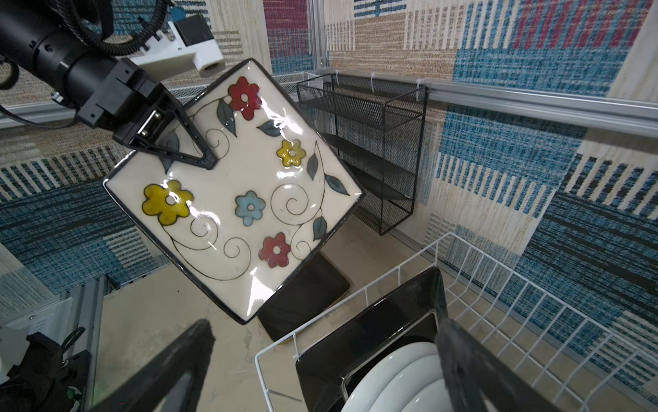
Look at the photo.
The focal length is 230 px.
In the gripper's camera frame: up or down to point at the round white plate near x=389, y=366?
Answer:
down
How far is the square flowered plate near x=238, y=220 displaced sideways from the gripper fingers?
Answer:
3.9 inches left
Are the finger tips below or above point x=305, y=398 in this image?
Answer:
above
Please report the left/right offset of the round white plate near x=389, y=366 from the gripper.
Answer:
2.8 inches right
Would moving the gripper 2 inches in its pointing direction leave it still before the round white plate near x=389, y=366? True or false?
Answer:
true
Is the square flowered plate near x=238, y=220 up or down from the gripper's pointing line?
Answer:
down
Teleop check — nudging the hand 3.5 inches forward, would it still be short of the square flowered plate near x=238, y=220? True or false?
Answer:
true
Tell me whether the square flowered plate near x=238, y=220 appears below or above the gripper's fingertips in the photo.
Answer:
above
